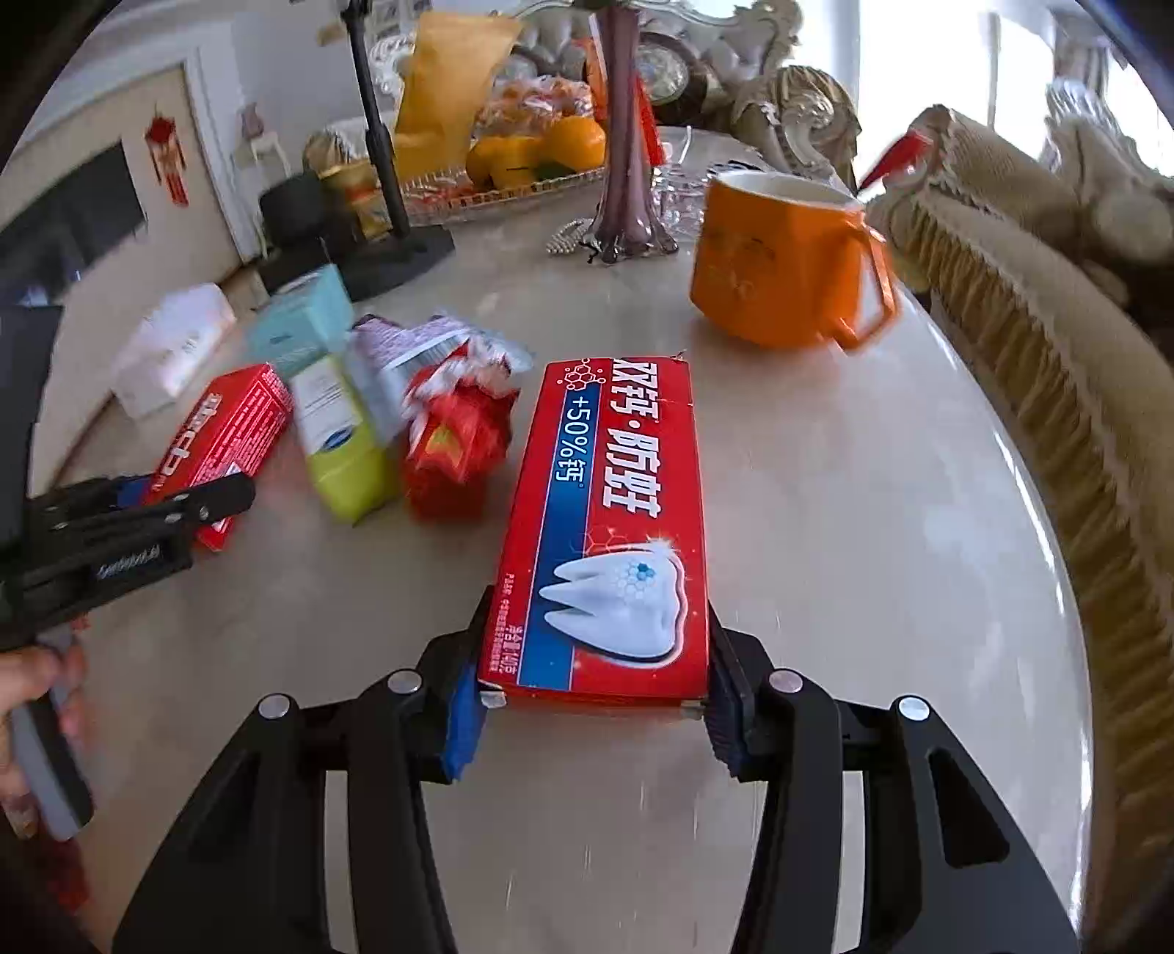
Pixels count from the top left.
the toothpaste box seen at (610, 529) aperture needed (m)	0.047
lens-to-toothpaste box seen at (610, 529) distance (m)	0.106
